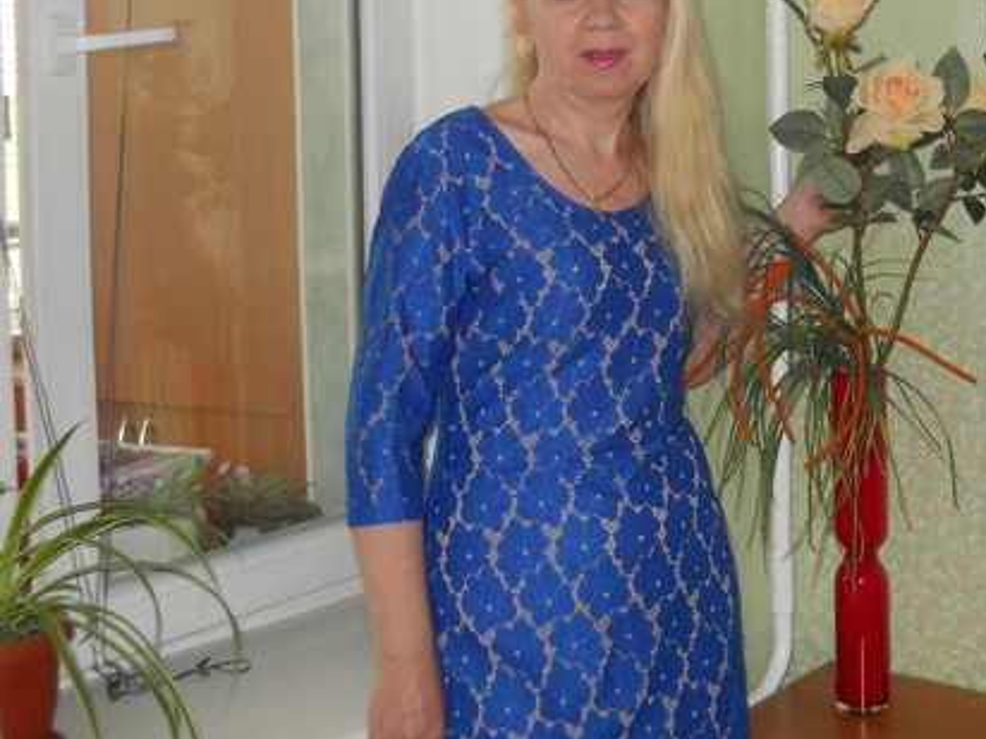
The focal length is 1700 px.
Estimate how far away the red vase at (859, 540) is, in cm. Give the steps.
Opposite edges: (850, 375), (854, 714)
Physical span ~ 38.4 cm
Apparent span = sqrt((854 - 850)**2 + (714 - 375)**2) = 339 px
Distance = focal length * physical span / apparent span = 1700 * 38.4 / 339 = 192.6 cm
